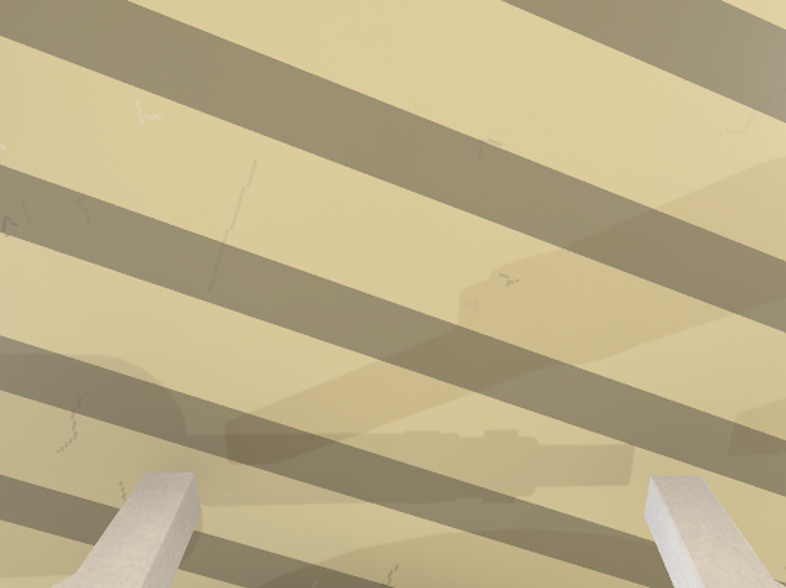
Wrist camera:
**Question:** the move, not forward, that aims the claw at point column 25, row 299? No need to be exact. Don't use digits.
**Answer:** left seven centimetres, up four centimetres

**Question:** Determine whether the gripper is lined up with point column 611, row 480 to a tolerance of 5 centimetres.
**Answer:** yes

**Question:** how far forward along the gripper's pointing direction is point column 611, row 480 relative to the finger tips
No need to be exact. Don't use digits.
**Answer:** one centimetre

**Question:** What's the camera depth reading for point column 25, row 299? No need to be exact. Don't use digits.
**Answer:** twelve centimetres

